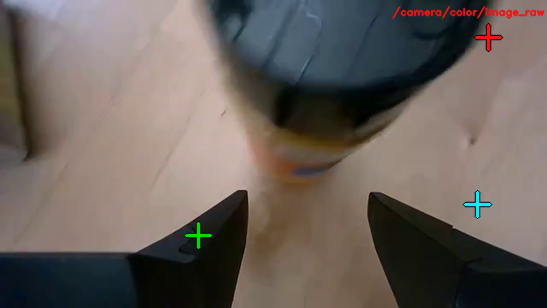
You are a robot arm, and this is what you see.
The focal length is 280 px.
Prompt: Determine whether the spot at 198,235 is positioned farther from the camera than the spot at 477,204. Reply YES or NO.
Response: NO

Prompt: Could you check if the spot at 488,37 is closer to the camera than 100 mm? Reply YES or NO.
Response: NO

